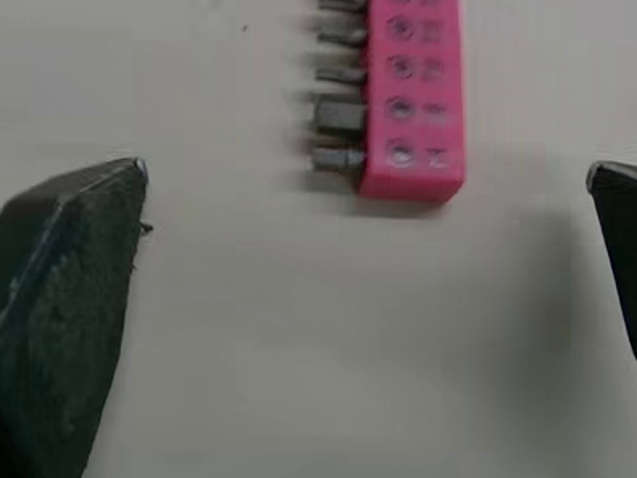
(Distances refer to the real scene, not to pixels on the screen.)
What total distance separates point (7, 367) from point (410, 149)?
0.204 ft

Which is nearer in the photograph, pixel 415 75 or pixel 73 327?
pixel 73 327

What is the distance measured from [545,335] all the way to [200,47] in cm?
7.5

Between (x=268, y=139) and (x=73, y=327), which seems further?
(x=268, y=139)

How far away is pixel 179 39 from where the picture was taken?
111 mm

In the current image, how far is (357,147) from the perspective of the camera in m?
0.10

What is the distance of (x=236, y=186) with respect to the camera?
0.335 feet

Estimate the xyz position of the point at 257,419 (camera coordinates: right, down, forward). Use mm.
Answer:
(-9, 25, 90)

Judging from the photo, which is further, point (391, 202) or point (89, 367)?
point (391, 202)

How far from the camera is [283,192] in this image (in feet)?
0.34

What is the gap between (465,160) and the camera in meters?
0.10

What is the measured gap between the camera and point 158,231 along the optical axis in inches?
3.90

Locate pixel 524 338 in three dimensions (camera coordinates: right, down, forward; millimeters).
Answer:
(31, 15, 96)

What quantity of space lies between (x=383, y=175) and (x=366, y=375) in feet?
0.10

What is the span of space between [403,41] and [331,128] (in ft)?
0.06

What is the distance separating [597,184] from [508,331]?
0.03 m

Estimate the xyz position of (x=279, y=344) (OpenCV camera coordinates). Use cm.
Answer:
(-0.6, 1.5, 9.4)

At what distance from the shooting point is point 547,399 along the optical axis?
0.09 m

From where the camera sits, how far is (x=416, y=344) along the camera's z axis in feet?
0.31

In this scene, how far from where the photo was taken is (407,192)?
9.9 cm
